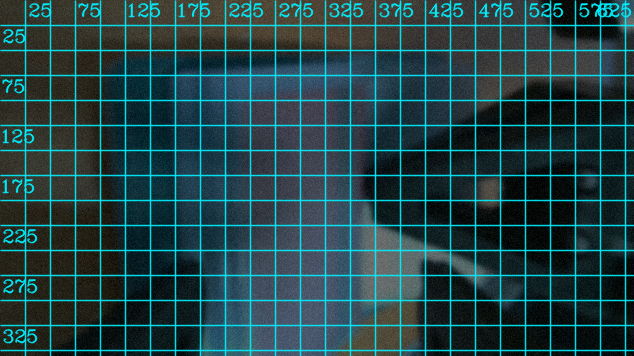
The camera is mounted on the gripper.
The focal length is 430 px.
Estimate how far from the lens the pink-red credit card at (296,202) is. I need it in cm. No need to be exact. 12 cm
